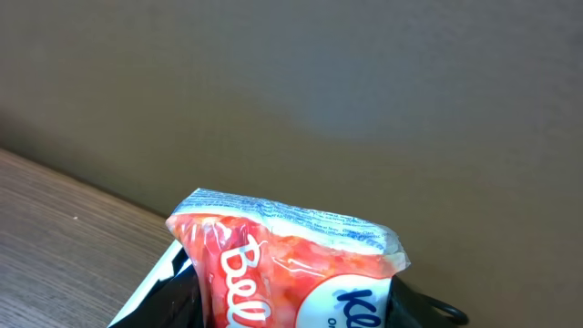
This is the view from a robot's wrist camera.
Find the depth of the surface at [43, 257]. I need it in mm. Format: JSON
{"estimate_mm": 213}
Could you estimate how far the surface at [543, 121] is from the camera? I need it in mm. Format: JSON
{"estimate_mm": 136}
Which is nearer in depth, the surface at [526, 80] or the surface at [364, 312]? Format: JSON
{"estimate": "surface at [364, 312]"}
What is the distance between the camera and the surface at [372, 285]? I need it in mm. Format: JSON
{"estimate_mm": 76}
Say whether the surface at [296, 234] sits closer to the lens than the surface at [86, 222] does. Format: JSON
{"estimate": true}
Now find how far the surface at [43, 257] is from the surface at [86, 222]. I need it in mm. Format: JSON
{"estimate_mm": 36}
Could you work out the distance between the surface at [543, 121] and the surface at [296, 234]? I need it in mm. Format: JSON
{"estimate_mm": 132}
